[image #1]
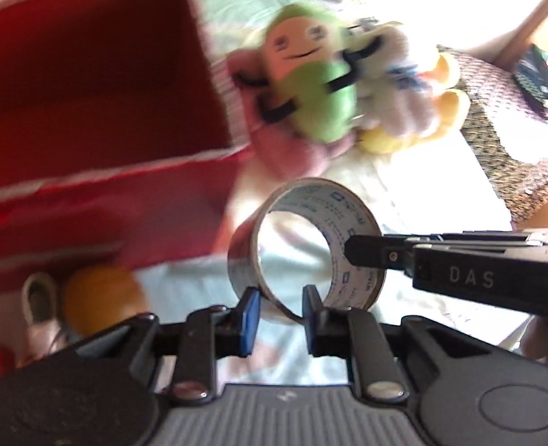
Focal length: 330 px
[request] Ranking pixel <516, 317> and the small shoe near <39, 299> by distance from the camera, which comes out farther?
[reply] pixel <516, 317>
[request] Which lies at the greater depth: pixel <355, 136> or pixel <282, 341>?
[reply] pixel <355, 136>
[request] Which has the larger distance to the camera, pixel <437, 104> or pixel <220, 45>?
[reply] pixel <220, 45>
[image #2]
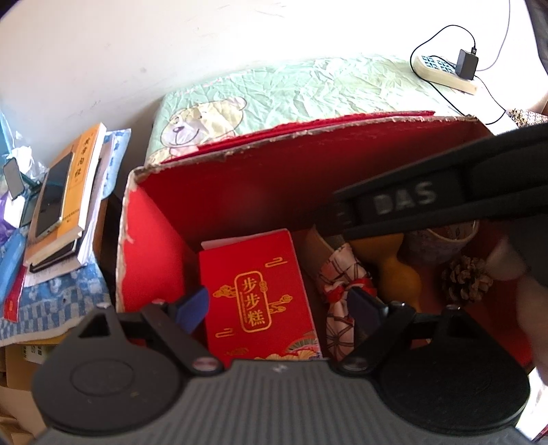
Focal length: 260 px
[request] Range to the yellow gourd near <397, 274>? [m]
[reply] 0.20
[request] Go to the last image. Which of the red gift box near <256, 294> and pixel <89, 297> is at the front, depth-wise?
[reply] red gift box near <256, 294>
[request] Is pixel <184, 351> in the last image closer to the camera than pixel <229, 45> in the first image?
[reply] Yes
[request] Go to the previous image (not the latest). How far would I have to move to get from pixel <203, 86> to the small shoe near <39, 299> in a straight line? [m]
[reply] 0.17
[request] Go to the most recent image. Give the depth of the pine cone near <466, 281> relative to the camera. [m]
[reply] 0.19
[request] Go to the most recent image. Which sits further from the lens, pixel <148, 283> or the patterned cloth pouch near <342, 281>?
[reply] patterned cloth pouch near <342, 281>
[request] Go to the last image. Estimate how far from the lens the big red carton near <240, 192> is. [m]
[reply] 0.20
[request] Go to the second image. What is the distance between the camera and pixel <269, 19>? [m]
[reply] 0.40
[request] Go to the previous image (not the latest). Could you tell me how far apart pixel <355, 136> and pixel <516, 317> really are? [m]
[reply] 0.30
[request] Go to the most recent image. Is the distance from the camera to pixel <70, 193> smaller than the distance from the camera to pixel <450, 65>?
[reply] Yes
